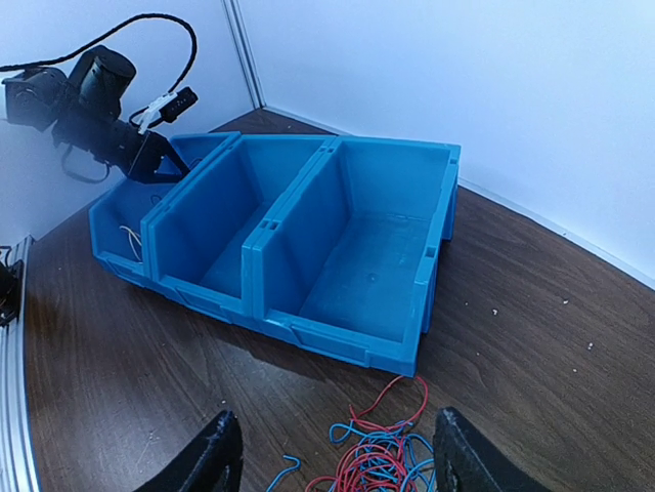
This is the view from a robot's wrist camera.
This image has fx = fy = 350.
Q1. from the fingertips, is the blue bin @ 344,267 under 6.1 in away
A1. no

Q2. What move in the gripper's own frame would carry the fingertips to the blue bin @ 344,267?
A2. right 0.4 in; down 4.0 in; forward 11.9 in

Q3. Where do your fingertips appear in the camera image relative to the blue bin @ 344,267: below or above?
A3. below

